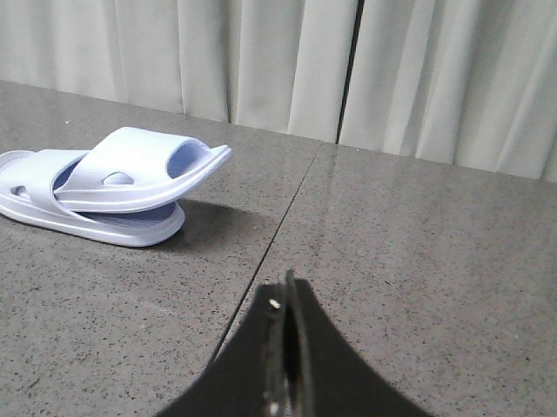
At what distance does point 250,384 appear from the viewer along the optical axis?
69 millimetres

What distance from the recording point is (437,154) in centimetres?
70.6

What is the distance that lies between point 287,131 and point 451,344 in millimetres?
488

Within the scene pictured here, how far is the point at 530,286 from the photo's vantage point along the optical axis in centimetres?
43.5

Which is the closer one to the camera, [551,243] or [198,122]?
[551,243]

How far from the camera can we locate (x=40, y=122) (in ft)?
2.285

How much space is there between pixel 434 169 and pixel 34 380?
1.943 feet

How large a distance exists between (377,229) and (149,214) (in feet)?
0.844

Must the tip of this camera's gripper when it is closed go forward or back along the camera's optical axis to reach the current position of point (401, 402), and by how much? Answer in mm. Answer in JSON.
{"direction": "back", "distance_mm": 53}

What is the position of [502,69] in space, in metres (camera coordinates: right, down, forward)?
(0.339, -0.192, 0.646)

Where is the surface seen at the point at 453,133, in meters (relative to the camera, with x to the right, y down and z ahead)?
(0.283, -0.104, 0.686)

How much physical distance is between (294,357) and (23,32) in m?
0.943

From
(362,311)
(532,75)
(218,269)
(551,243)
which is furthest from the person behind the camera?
(532,75)

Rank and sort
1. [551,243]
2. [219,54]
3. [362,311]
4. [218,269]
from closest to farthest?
[362,311], [218,269], [551,243], [219,54]

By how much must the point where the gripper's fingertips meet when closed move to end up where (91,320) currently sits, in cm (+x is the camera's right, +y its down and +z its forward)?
(-14.8, 6.4, 22.4)

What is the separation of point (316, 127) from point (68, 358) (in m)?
0.539

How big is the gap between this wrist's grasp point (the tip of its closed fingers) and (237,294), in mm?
273

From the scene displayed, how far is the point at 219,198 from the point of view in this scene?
0.533 m

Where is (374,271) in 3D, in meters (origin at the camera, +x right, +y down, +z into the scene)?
(0.099, 0.073, 0.431)

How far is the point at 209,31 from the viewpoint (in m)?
0.708

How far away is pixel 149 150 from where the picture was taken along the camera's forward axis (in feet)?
1.336

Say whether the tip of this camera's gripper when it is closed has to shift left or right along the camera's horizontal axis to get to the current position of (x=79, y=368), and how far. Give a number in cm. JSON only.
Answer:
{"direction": "left", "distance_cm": 14.0}

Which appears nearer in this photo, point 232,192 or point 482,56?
point 232,192

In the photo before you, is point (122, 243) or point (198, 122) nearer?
point (122, 243)

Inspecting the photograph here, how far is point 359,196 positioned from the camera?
0.573 meters

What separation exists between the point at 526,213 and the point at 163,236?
472 millimetres

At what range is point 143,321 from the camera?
0.345m
